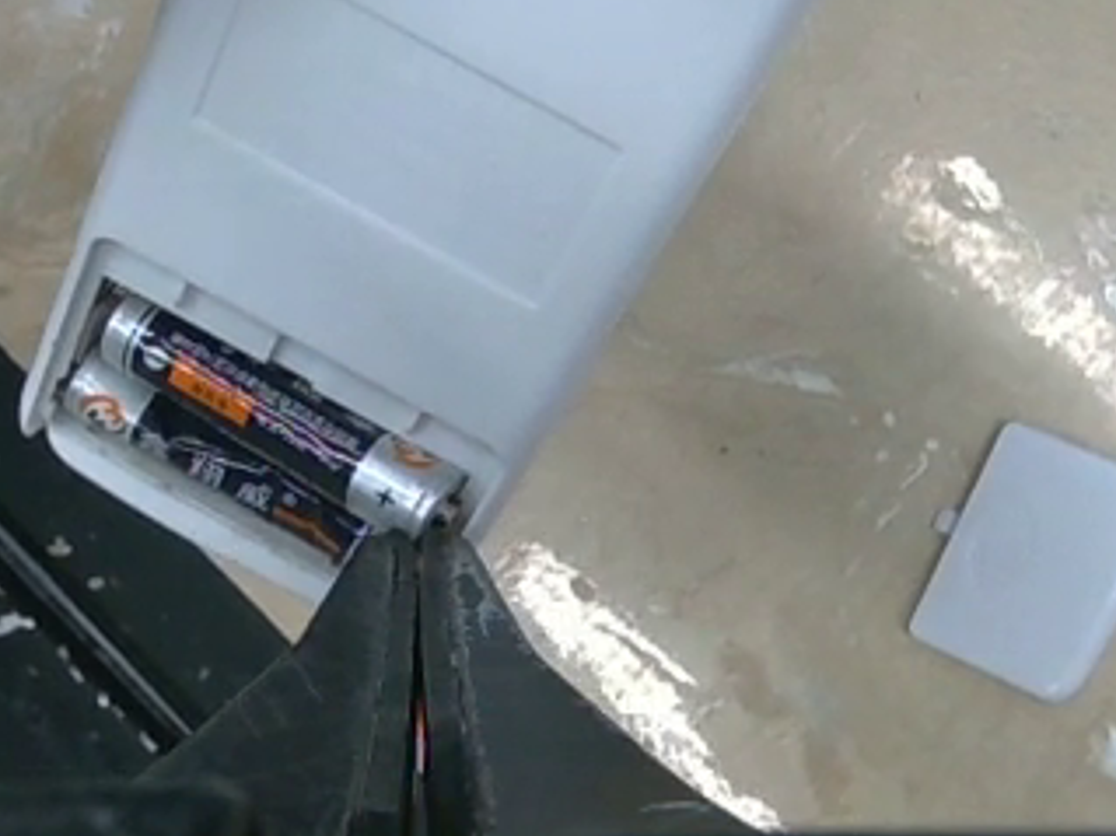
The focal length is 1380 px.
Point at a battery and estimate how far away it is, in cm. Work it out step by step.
Position in the image: (386, 480)
Edge pixels: (102, 313), (449, 517)
Apparent size = sqrt((449 - 102)^2 + (517 - 313)^2) = 403 px
Physical size: about 4.2 cm
Depth = focal length * physical size / apparent size = 1380 * 4.2 / 403 = 14.4 cm
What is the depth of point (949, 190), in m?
0.279
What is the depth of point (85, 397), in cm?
14.8
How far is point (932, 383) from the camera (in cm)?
28.1
